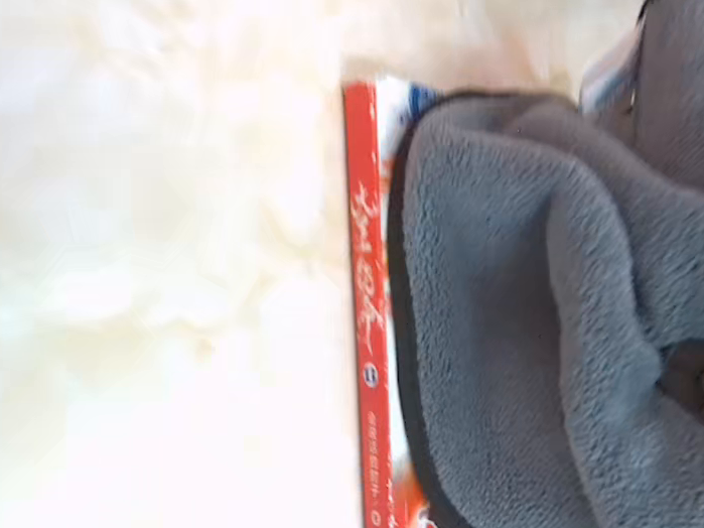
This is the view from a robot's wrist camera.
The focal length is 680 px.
Q1. Is the point at 296,479 more remote from the camera than the point at 483,64?
A1. no

Q2. Guess how far the point at 136,287 is from the lens. I need it in inches.
A2. 7.1

Q3. Estimate the camera's range to the point at 59,398. I need it in inches.
A3. 6.4

Q4. What distance separates the point at 521,206 from the camera? I need it in inches.
A4. 8.8

Q5. Depth to the point at 294,126, please. I need it in inches.
A5. 9.0

Q6. Give the depth of the point at 324,43 relative to the camera. I need it in inches.
A6. 9.6

Q7. Now find how far the point at 59,398 is from the point at 136,287. I need it in inches.
A7. 1.3

